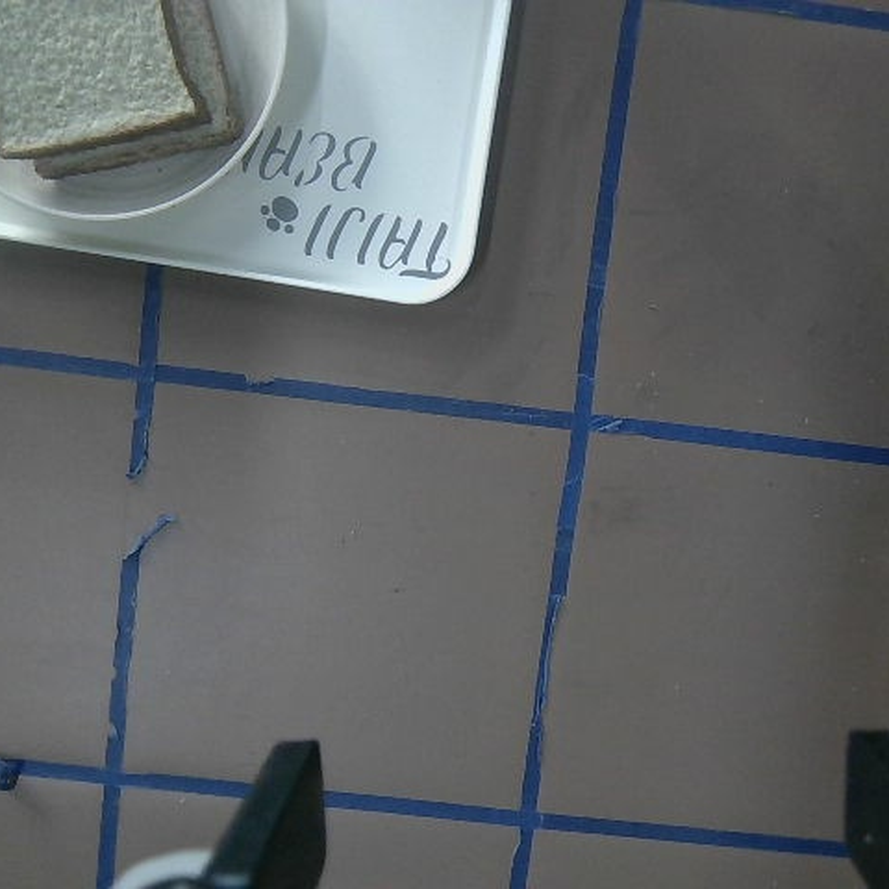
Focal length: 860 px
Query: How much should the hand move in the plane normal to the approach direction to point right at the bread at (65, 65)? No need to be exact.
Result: Shift 23 centimeters left and 21 centimeters up.
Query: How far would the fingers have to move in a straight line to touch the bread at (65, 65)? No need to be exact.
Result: Distance is 42 centimeters.
